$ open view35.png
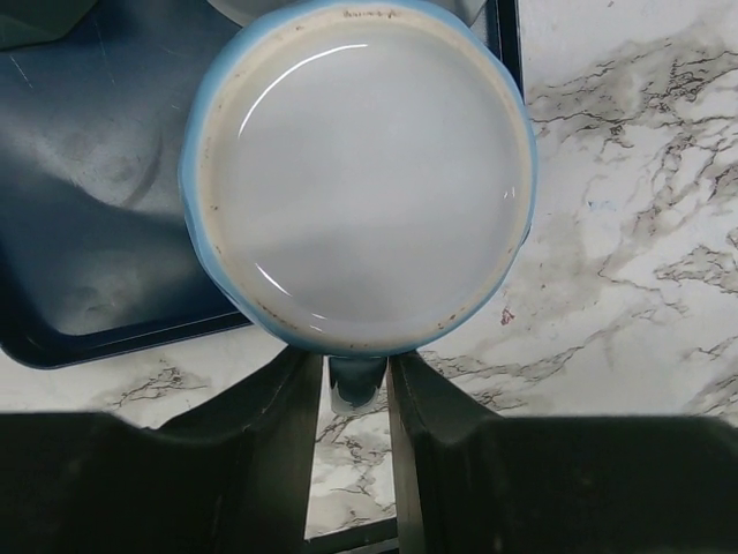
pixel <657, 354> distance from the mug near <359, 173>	0.225 meters.
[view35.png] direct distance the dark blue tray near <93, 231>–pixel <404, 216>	0.135 meters.
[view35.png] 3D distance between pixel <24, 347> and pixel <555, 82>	0.238 meters.
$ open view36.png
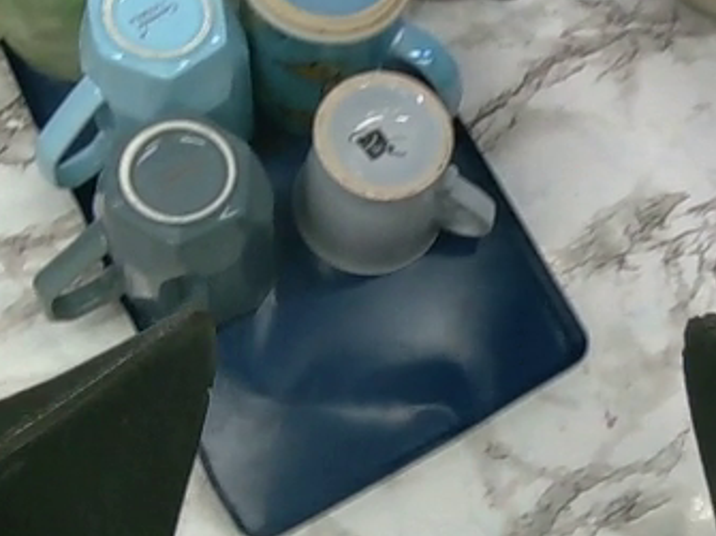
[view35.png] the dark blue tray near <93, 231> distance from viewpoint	0.172 meters.
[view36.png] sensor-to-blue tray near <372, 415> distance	0.454 meters.
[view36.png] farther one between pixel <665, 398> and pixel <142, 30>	Pixel <665, 398>.
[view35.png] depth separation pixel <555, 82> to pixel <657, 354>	0.058 meters.
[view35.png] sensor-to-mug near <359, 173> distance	0.097 meters.
